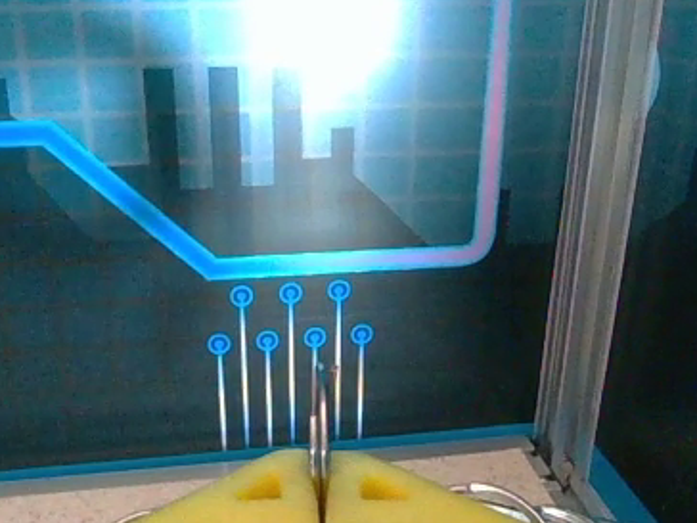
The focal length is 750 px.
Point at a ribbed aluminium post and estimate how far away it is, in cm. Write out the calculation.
Pixel: (627, 90)
Endpoints: (576, 114), (646, 124)
Size in the image = sqrt((646 - 576)^2 + (124 - 114)^2) = 71 px
True size: about 4.7 cm
Depth = focal length * true size / size in the image = 750 * 4.7 / 71 = 49.6 cm
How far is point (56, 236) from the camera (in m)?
0.524
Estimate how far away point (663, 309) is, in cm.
50.6
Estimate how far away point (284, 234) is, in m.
0.546
